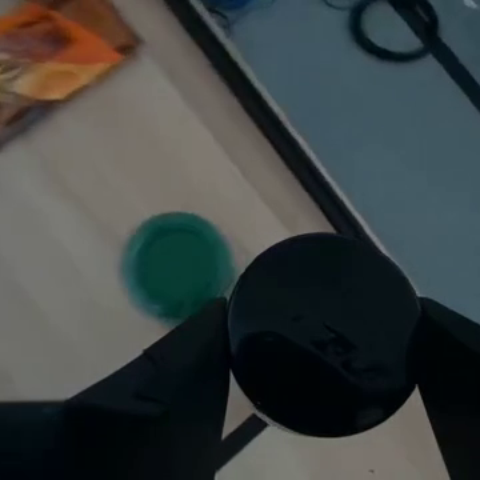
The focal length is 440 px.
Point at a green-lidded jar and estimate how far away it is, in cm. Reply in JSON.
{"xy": [178, 264], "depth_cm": 18.3}
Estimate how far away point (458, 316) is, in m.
0.092
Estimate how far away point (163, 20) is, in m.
0.467
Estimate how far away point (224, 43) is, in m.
0.464
